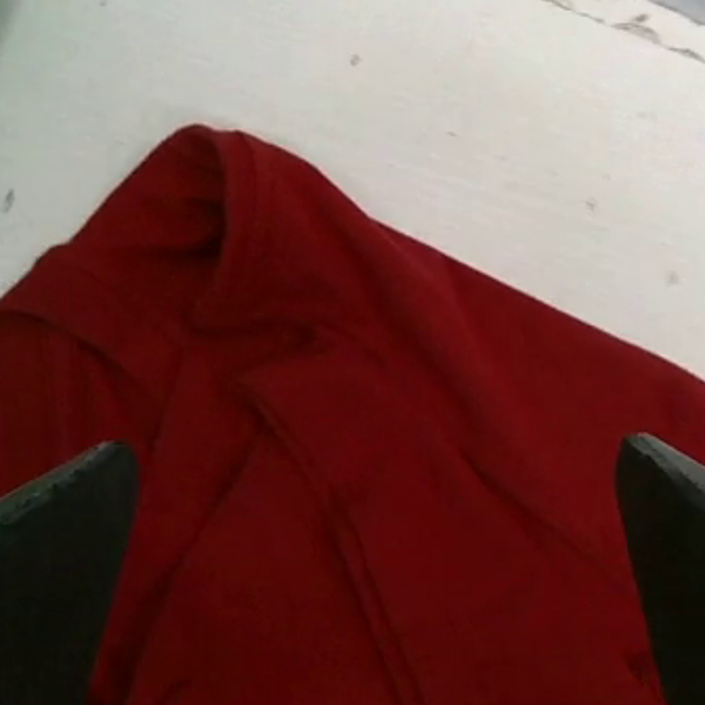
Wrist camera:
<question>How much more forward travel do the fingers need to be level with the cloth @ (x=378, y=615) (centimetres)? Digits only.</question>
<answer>2.6</answer>
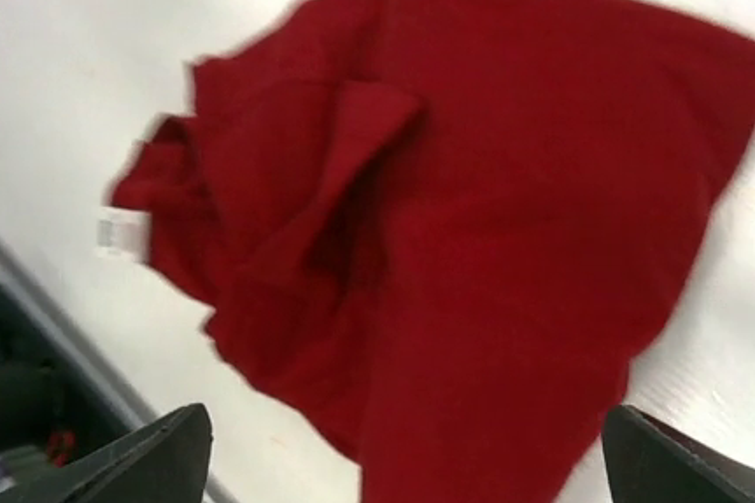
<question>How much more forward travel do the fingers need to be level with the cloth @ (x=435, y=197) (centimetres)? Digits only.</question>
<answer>15.6</answer>
